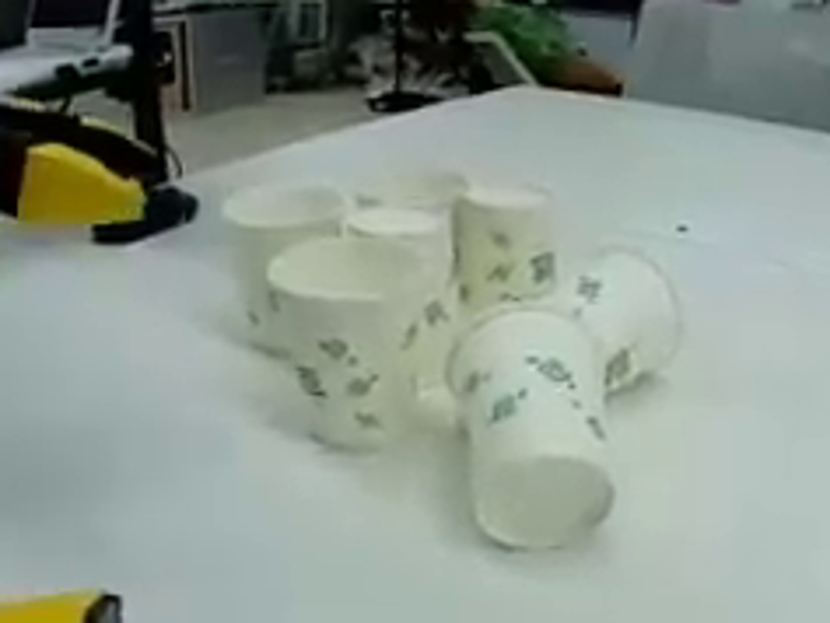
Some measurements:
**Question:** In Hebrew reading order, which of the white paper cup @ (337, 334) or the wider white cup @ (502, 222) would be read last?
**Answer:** the white paper cup

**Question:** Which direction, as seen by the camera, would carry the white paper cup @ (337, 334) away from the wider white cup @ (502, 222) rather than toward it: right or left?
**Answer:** left

